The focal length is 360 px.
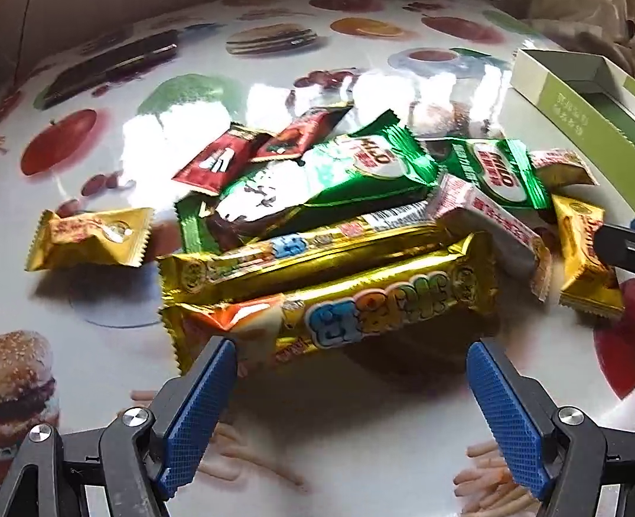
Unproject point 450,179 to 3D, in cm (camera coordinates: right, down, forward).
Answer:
(6.2, -3.7, 16.0)

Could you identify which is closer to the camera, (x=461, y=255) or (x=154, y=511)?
(x=154, y=511)

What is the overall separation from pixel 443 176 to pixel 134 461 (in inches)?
6.34

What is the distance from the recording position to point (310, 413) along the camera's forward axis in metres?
0.128

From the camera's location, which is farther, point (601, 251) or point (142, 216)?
point (142, 216)

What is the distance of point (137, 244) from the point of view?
0.164 metres

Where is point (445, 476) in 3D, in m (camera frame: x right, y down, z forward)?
(0.046, 0.081, 0.111)

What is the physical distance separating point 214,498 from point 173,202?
0.468 ft

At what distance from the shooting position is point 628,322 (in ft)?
0.448

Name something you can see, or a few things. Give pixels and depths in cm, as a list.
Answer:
- long gold bar [340,312]: 12.5 cm

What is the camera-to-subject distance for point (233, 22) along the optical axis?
357 mm

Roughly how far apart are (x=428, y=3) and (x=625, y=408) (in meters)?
0.519

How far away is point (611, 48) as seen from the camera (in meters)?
0.436

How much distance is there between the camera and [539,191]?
0.540 ft

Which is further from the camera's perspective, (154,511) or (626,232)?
(626,232)

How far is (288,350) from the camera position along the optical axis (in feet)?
0.405

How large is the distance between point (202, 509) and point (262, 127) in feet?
0.698

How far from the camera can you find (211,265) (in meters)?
0.139
